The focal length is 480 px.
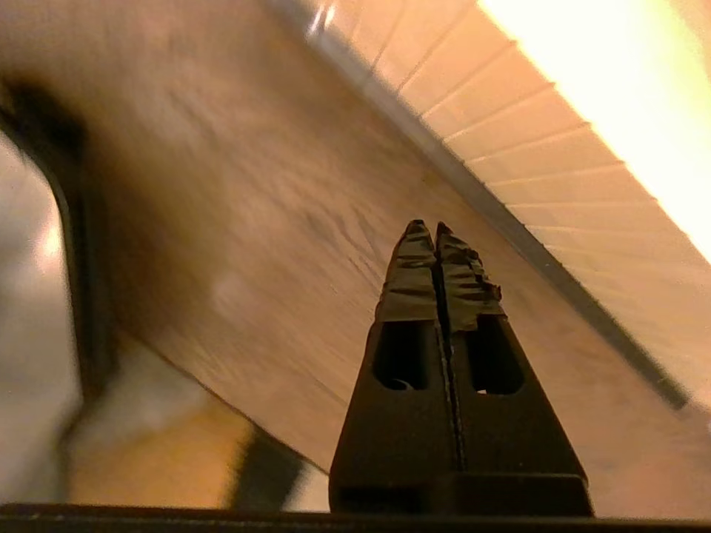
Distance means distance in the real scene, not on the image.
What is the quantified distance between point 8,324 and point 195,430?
0.289 meters

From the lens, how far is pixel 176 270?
1.843 feet

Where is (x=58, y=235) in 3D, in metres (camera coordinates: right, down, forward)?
(-0.200, -0.021, 0.335)

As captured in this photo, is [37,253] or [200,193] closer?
[37,253]

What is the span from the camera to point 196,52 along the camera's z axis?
54.8 cm

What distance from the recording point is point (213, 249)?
565 mm

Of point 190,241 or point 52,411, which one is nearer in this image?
point 52,411

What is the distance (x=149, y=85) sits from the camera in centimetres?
54.5

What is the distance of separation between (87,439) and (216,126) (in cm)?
39.1

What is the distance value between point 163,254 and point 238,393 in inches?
7.28

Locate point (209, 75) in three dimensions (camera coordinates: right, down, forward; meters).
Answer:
(-0.164, -0.216, 0.551)

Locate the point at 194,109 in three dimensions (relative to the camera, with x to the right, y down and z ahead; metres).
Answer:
(-0.180, -0.177, 0.550)

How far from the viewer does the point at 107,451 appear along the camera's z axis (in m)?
0.574

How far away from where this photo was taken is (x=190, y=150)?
1.824 feet

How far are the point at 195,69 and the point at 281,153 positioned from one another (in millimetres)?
130

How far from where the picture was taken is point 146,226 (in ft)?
1.819

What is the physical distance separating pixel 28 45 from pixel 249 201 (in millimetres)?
278

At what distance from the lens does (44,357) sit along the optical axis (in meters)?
0.349

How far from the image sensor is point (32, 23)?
20.63 inches

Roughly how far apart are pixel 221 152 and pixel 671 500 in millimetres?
738
